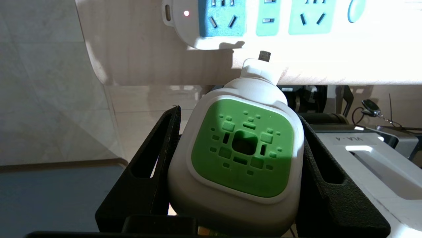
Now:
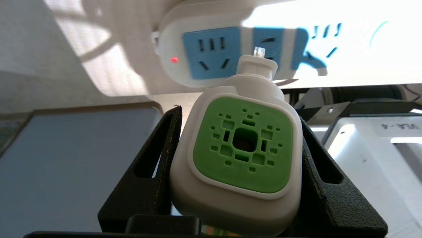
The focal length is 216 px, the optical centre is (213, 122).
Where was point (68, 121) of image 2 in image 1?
[14, 179]
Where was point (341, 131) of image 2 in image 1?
hidden
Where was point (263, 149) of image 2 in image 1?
on the gripper
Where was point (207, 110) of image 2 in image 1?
on the gripper
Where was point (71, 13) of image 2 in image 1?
out of view
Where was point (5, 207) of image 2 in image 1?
out of view
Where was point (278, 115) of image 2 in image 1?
on the gripper
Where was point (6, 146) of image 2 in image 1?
out of view
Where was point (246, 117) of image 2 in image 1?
moved
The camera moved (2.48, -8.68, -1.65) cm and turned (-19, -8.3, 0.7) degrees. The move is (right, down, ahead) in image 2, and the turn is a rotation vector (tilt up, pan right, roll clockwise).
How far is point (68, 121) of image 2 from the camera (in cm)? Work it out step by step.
Match in image 1: (14, 179)
Lens distortion: too large to triangulate
Depth by eye ≈ 134.3 cm
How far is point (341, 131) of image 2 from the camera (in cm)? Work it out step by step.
Match in image 1: hidden, so can't triangulate
Depth by eye ≈ 39.4 cm
